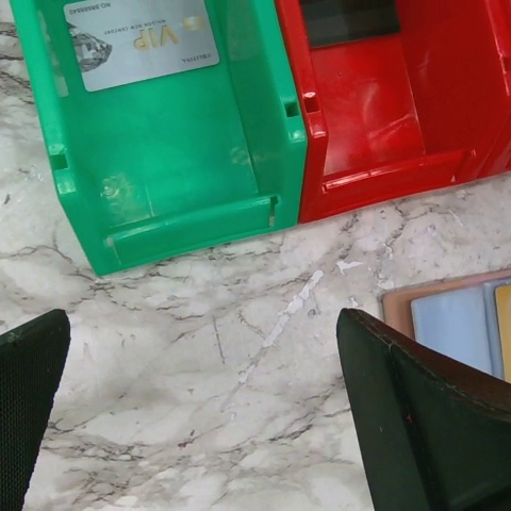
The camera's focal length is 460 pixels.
After a quarter turn to the left, which edge would the green bin at 176,148 be closer to, the bottom or top?
bottom
Which way should the camera turn, right or left, for the green bin at 176,148 to leave the frame before whatever is at the centre of the current view does?
right
